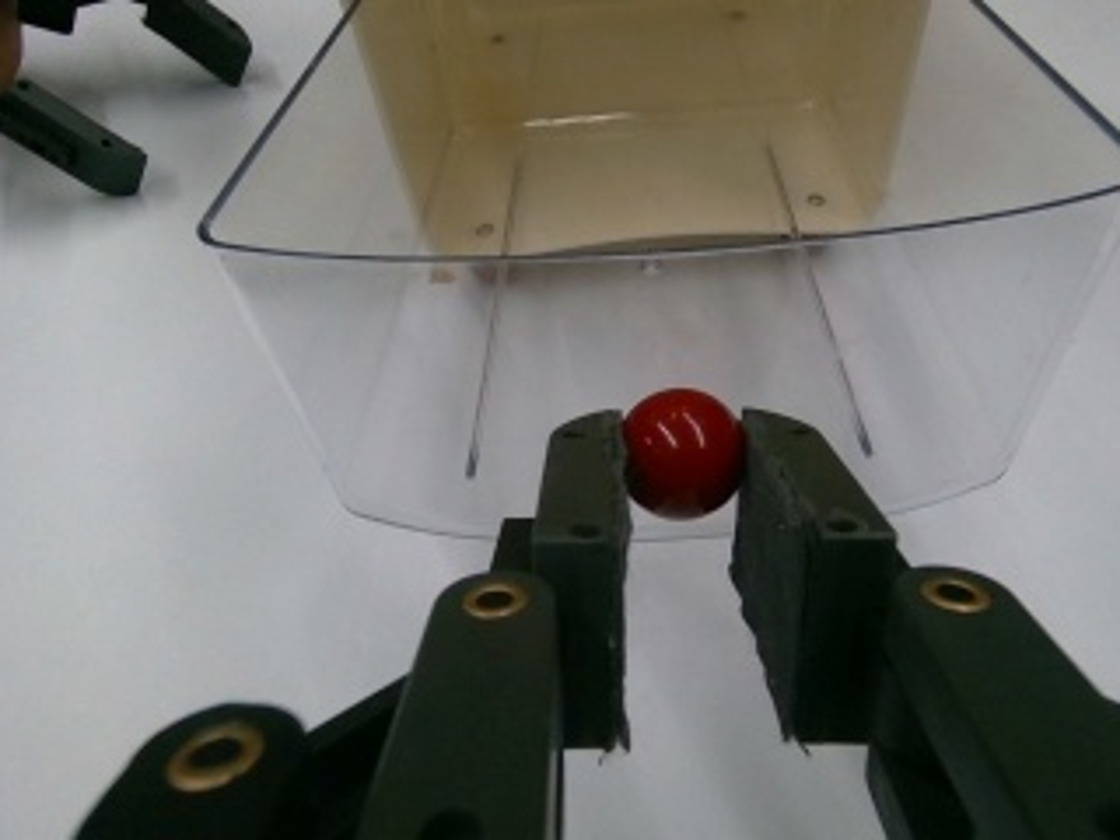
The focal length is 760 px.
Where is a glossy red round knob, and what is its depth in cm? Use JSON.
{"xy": [680, 428], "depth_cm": 9.6}
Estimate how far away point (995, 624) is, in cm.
6.4
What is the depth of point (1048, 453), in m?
0.180
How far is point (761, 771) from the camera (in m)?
0.140
